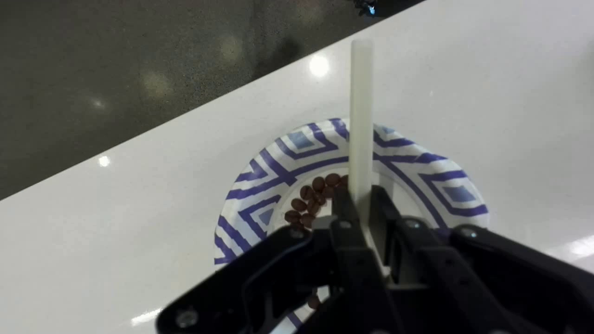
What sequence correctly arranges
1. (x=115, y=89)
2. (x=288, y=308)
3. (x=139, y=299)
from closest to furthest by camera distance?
(x=288, y=308)
(x=139, y=299)
(x=115, y=89)

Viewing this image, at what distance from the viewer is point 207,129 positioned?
236mm

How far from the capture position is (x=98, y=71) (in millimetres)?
1291

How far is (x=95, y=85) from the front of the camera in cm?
128.9

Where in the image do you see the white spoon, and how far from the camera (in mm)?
(361,111), 150 mm

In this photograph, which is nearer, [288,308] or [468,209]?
[288,308]

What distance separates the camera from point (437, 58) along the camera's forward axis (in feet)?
0.680

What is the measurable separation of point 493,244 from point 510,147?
106mm

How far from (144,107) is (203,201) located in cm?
114.6

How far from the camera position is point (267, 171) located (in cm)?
18.7

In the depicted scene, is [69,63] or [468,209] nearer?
[468,209]

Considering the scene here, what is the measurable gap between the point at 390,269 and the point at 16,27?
1.829m

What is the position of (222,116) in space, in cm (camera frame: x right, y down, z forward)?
(-5.3, -3.6, 23.5)

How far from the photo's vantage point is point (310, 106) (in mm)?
222

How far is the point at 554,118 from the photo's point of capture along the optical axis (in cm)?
19.2

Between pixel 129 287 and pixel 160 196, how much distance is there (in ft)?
0.225

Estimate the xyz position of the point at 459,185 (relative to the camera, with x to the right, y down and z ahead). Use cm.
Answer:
(7.9, 0.8, 16.9)

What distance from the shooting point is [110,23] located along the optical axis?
1.295m
